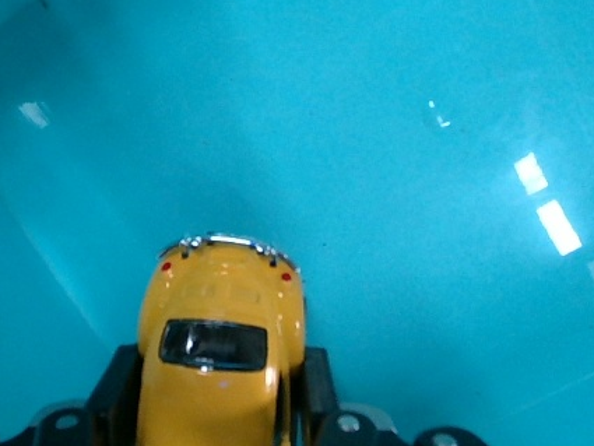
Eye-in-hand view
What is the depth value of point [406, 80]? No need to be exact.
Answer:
176 millimeters
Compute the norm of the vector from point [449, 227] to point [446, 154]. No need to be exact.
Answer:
25 millimeters
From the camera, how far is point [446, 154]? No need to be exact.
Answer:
181 millimeters
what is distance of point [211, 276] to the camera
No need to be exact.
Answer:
142 millimeters
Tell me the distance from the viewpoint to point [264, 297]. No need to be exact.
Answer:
140 millimeters
